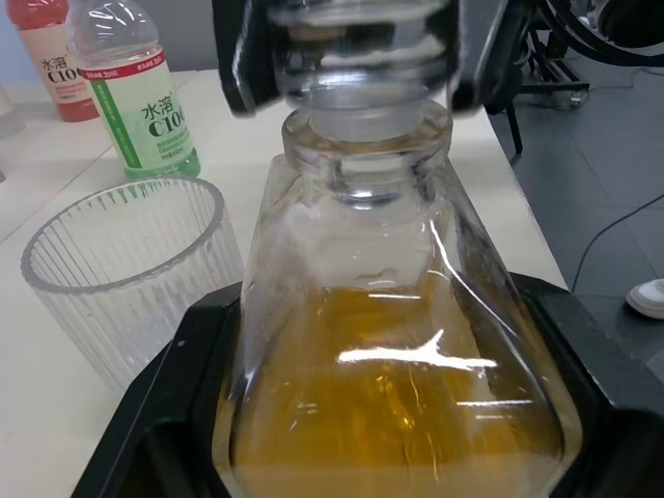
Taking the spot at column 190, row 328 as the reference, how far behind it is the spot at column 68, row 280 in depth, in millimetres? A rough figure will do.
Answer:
79
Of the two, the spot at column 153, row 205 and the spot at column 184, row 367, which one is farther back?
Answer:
spot at column 153, row 205
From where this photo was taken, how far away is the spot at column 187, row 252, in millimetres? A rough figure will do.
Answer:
126
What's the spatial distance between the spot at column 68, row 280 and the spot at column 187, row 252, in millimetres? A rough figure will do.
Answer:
58
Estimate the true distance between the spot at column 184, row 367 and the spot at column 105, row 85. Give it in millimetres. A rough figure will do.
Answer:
303
